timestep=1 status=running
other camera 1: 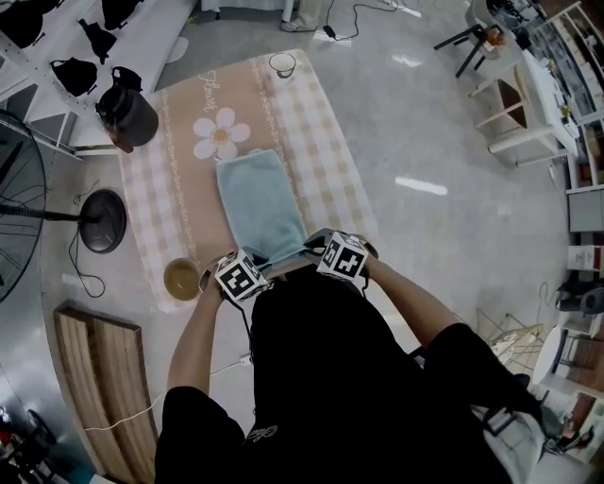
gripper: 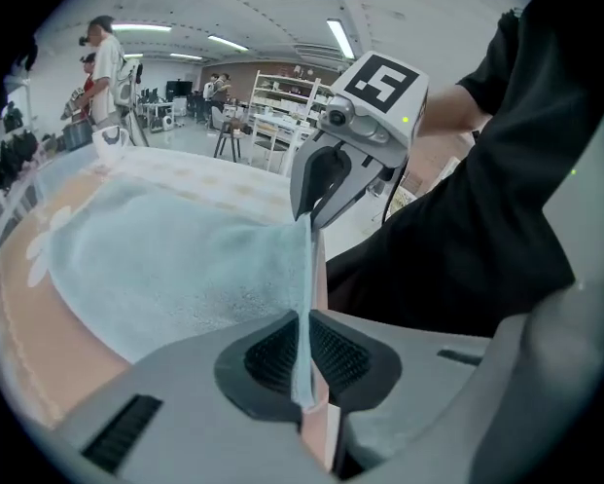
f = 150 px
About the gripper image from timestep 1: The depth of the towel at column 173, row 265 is 122 millimeters.
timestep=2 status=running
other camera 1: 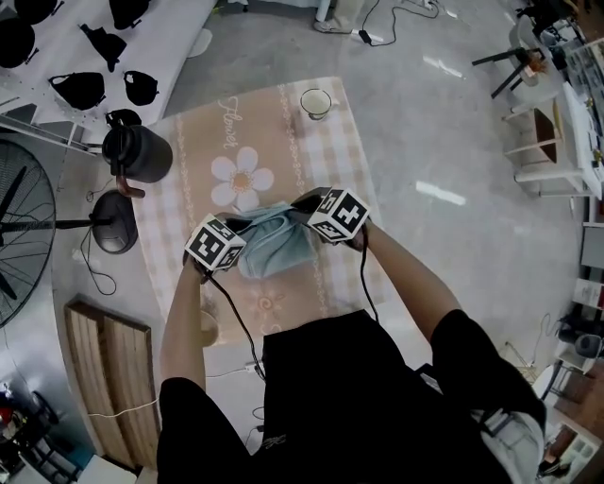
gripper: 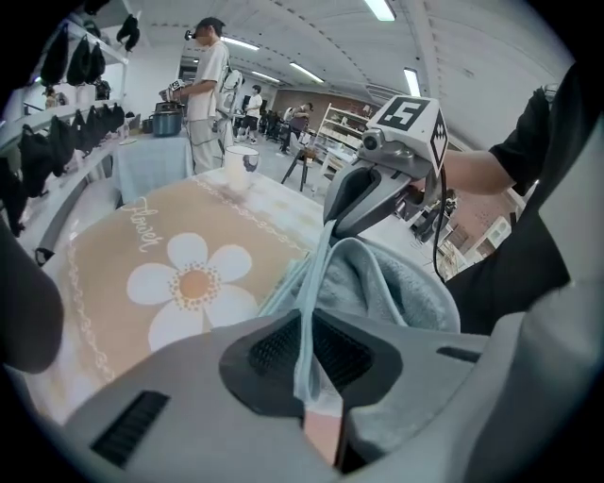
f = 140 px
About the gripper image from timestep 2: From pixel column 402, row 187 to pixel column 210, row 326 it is 255 millimeters.
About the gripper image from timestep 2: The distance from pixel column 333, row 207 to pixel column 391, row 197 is 65 millimeters.
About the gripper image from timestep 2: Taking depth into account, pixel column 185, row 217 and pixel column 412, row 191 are 359 millimeters apart.
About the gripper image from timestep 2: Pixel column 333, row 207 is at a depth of 164 millimeters.
